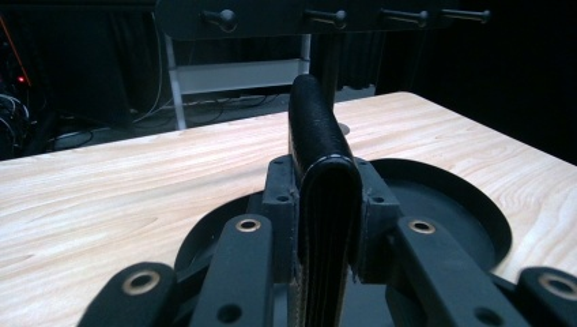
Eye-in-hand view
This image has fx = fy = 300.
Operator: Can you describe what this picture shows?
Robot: A dark gripper holds a black leather wallet upright above a round black tray on a pale table.
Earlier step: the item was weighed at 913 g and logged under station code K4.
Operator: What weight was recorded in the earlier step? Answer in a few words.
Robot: 913 g
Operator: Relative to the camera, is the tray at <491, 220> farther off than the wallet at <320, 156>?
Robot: yes
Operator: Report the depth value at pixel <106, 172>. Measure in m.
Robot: 0.346 m
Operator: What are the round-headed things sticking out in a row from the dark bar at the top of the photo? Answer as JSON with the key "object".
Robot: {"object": "pegs"}
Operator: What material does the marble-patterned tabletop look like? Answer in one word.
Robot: Wood
